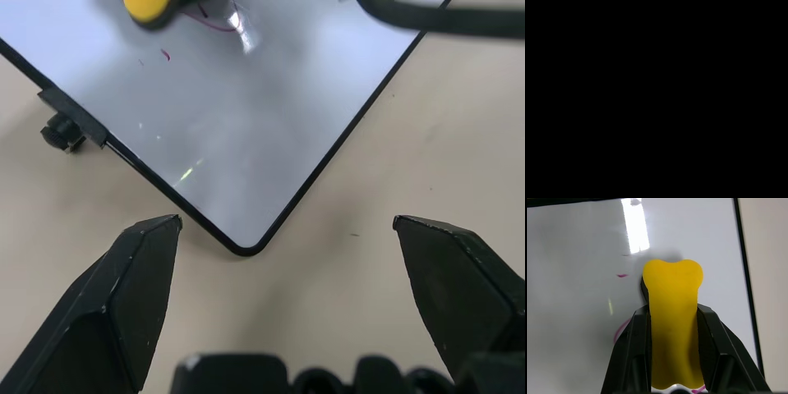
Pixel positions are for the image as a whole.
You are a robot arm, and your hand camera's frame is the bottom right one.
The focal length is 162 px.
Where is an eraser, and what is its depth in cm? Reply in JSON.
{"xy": [673, 320], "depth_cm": 8.2}
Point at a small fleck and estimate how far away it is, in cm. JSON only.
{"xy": [621, 275], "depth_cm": 10.6}
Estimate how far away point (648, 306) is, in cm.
9.4
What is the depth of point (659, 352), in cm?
8.2
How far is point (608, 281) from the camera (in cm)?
10.5
